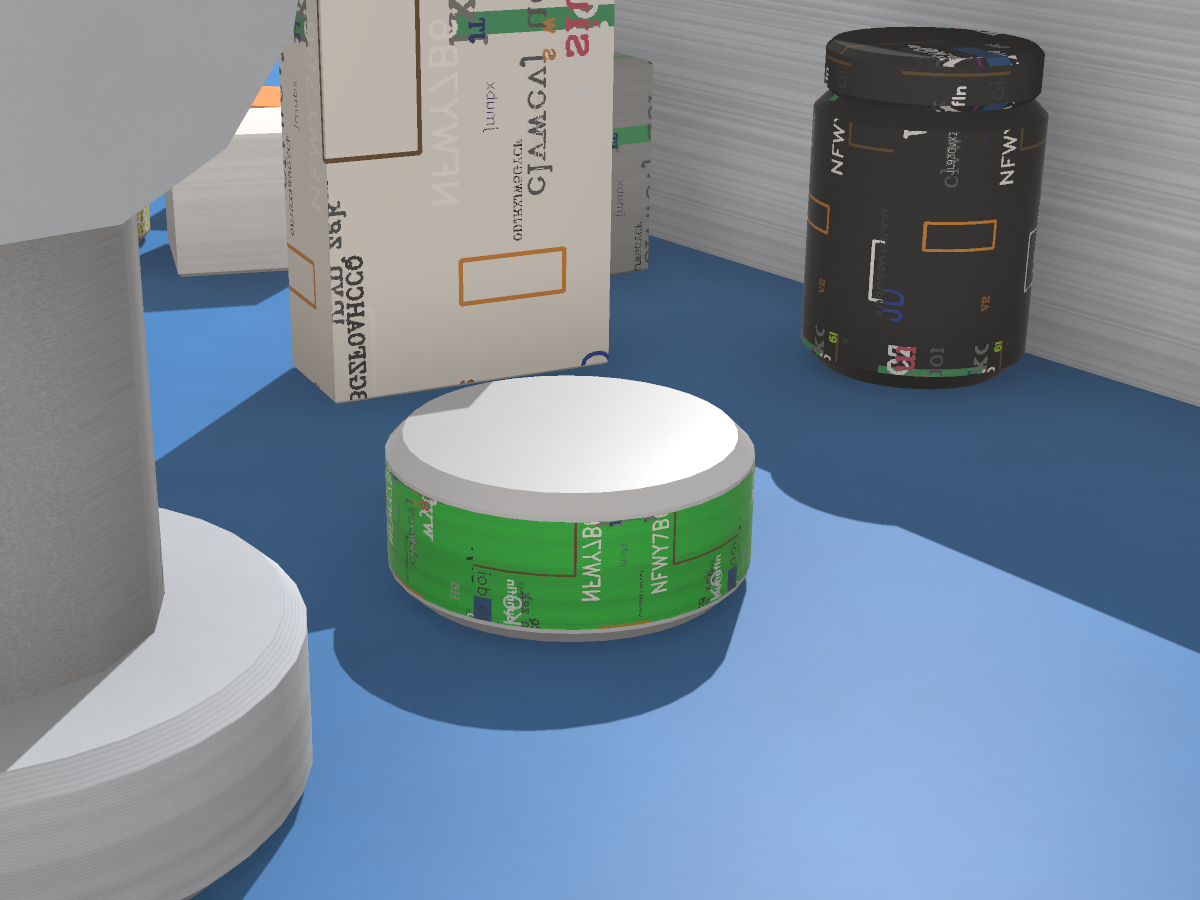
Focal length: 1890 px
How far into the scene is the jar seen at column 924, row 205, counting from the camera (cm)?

54.5

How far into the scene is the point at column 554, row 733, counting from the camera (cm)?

37.3

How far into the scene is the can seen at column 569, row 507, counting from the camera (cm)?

39.7

